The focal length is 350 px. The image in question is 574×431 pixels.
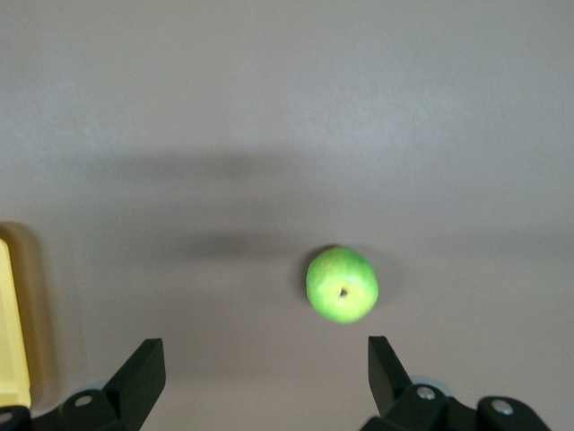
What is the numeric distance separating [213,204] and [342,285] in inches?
6.84

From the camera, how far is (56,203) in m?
0.413

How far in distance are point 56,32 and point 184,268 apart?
0.976 ft

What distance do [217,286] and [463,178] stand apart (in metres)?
0.314

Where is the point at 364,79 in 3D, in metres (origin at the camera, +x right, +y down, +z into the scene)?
(0.081, -0.148, 0.373)

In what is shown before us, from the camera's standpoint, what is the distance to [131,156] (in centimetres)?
39.9

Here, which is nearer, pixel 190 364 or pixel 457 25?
pixel 457 25

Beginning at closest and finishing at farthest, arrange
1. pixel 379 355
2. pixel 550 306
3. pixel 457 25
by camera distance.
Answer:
pixel 379 355 → pixel 457 25 → pixel 550 306

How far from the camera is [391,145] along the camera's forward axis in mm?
385

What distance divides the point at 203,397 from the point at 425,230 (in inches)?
14.03

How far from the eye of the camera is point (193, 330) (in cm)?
43.8

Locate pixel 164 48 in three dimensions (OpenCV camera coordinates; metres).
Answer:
(-0.136, -0.183, 0.375)

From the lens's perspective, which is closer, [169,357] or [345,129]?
[345,129]

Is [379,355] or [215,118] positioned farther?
[215,118]

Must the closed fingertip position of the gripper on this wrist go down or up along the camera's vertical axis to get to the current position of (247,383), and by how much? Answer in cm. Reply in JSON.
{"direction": "down", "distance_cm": 15.8}

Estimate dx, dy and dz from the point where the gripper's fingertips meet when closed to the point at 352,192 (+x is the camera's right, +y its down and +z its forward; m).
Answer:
(0.083, -0.087, 0.233)

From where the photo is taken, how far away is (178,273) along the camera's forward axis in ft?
1.393

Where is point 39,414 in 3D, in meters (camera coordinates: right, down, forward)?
(-0.340, 0.269, 0.470)

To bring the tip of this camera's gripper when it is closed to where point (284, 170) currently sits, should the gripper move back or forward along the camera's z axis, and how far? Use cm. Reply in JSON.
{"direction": "forward", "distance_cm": 23.1}

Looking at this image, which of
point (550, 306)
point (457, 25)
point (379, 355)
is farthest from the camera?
point (550, 306)

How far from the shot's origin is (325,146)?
388 mm

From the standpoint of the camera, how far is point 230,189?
402 mm

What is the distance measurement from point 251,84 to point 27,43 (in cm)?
25.2

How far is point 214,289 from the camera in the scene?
42.7 centimetres

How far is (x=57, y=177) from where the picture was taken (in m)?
0.407

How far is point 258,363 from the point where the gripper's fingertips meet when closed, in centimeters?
30.9

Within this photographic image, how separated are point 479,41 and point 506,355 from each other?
0.369 m
